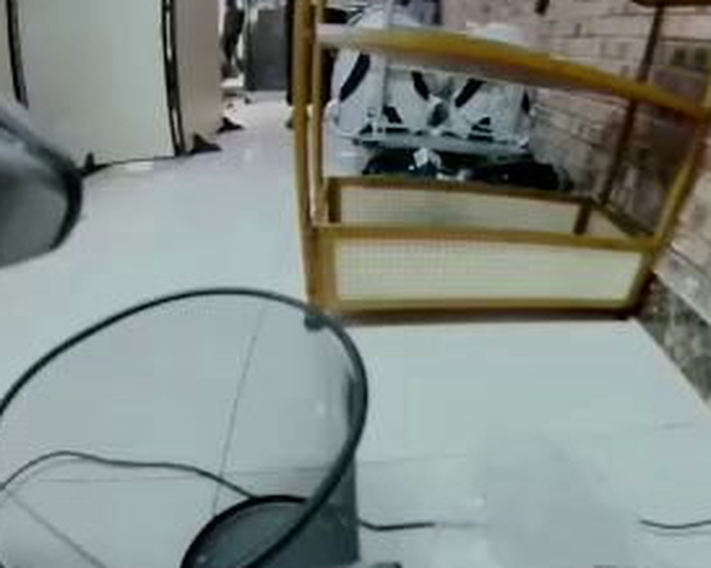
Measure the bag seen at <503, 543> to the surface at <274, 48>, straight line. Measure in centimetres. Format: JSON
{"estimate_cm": 535.7}
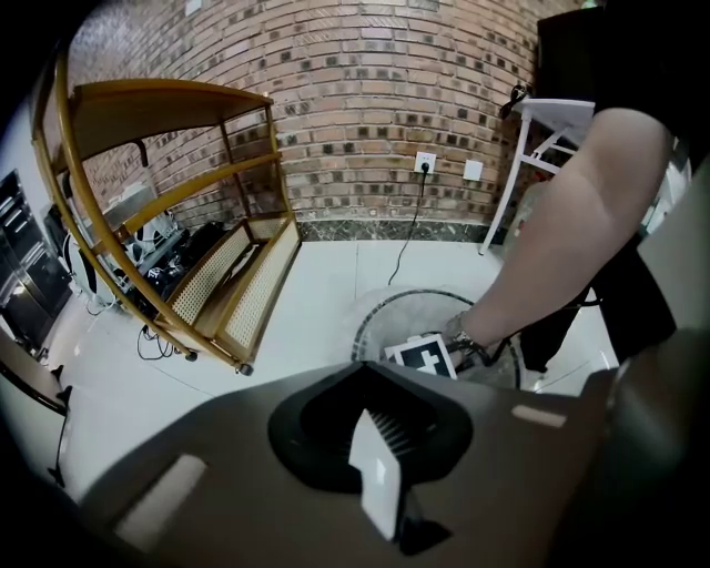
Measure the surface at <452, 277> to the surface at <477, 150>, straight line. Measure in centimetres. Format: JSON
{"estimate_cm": 59.0}
